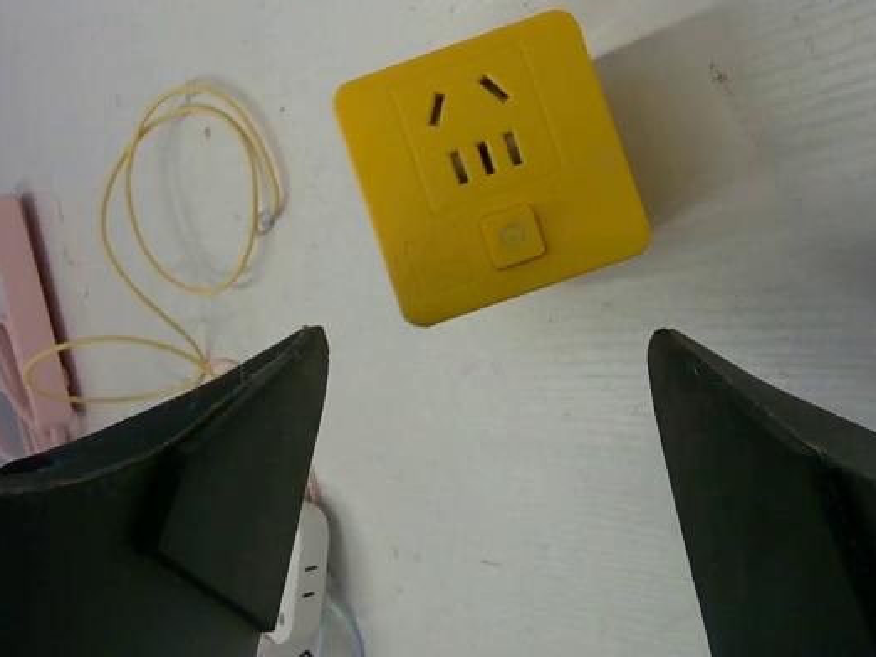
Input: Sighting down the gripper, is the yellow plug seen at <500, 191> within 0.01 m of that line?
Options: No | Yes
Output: No
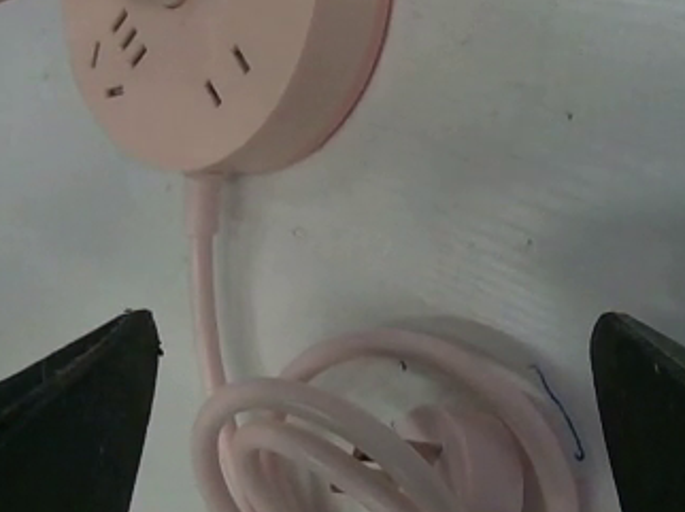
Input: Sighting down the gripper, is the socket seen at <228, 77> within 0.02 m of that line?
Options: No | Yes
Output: No
